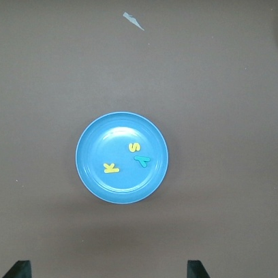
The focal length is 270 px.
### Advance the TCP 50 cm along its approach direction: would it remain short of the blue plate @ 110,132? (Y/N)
N

